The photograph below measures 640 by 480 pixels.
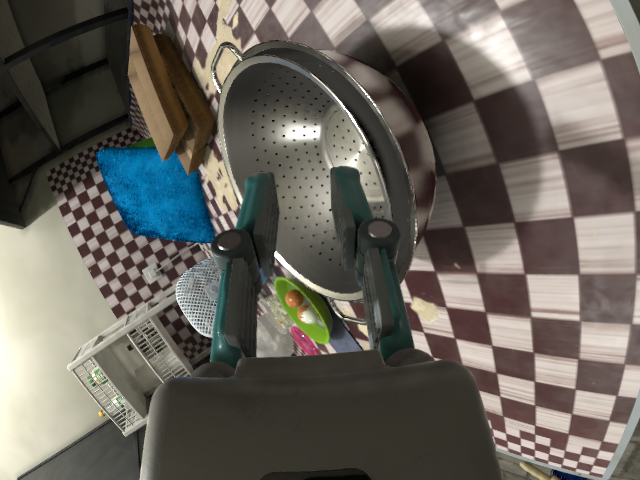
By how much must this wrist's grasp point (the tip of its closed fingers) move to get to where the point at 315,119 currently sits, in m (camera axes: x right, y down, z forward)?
(0.002, -0.125, 0.197)

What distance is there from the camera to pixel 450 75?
0.225 metres

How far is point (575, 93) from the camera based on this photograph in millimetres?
150

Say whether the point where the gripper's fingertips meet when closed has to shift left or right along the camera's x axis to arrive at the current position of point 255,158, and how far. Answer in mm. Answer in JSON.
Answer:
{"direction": "left", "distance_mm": 72}

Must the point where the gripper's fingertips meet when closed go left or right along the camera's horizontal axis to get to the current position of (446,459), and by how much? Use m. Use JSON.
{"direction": "right", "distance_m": 0.029}

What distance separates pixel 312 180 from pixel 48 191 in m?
1.581

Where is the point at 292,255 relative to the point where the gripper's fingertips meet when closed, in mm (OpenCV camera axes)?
(-26, 33, 226)

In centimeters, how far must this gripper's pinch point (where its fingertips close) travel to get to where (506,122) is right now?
19.9

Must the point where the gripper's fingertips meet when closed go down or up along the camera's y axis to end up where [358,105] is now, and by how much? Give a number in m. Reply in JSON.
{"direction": "up", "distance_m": 0.073}

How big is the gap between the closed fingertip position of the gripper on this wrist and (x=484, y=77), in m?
0.200

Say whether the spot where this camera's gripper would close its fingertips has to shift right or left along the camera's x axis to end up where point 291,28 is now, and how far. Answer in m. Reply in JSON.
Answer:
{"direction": "left", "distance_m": 0.030}

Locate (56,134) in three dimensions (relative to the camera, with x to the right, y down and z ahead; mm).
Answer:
(-1409, -564, 1122)

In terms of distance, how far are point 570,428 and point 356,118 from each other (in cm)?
50.2

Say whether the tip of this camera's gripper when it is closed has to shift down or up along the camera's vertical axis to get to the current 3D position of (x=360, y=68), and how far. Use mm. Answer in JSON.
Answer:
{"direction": "up", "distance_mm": 106}

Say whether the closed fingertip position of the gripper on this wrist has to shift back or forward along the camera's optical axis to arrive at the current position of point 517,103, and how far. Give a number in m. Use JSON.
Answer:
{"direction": "forward", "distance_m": 0.057}

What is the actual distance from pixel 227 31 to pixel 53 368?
1.736 m

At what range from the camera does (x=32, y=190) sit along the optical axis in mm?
1055

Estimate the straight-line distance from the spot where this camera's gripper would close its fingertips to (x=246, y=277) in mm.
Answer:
50

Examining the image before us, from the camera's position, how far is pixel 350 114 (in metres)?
0.164

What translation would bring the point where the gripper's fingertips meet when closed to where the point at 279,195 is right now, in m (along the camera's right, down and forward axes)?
(-0.044, -0.042, 0.245)
